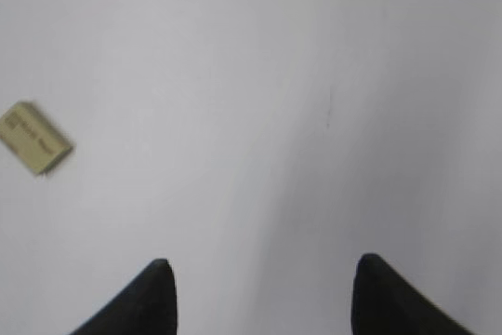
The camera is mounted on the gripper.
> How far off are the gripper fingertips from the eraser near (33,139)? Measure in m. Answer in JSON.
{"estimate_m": 0.167}
